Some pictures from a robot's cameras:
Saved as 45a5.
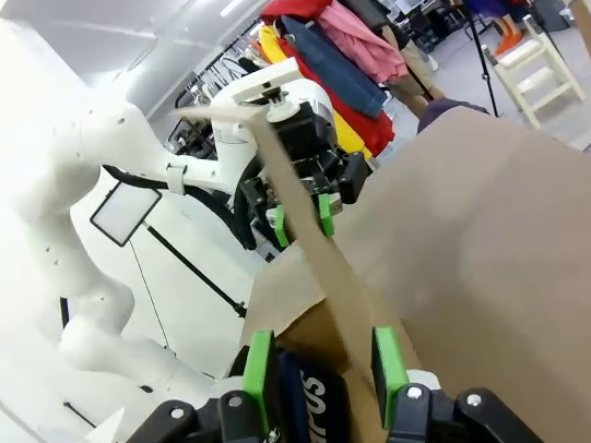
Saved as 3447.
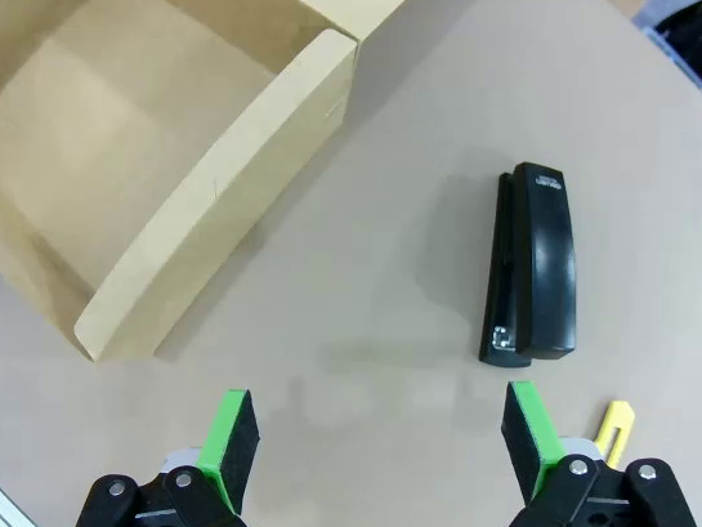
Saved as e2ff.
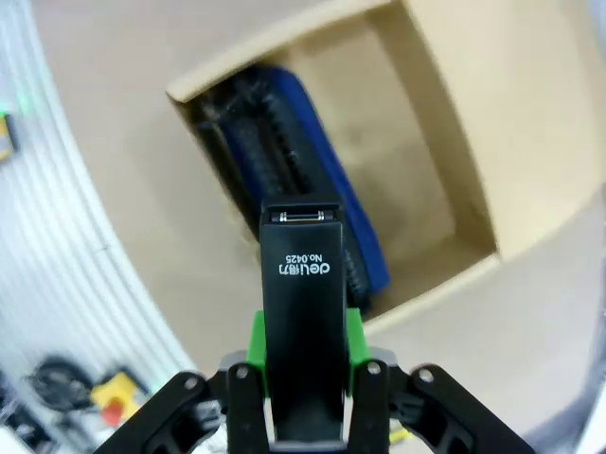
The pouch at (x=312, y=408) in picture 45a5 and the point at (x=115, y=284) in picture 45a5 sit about 26.5 in from each other.
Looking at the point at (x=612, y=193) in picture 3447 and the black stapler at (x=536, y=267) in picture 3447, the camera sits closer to the black stapler at (x=536, y=267) in picture 3447.
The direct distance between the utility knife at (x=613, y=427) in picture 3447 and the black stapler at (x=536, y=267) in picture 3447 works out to 5.3 in.
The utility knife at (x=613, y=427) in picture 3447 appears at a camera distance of 10.1 in.
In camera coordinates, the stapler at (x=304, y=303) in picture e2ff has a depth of 4.1 in.
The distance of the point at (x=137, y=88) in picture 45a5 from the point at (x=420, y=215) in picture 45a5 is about 190.3 in.
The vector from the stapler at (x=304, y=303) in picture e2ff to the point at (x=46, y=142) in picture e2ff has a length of 20.2 in.
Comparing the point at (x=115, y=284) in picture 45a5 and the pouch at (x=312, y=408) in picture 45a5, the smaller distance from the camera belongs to the pouch at (x=312, y=408) in picture 45a5.
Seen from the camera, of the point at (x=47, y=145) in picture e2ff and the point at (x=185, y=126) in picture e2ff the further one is the point at (x=47, y=145) in picture e2ff.
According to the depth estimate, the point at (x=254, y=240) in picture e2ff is 10.0 in from the camera.
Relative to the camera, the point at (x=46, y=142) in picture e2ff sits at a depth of 15.8 in.
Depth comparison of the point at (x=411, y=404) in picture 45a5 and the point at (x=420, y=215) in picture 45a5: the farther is the point at (x=420, y=215) in picture 45a5.
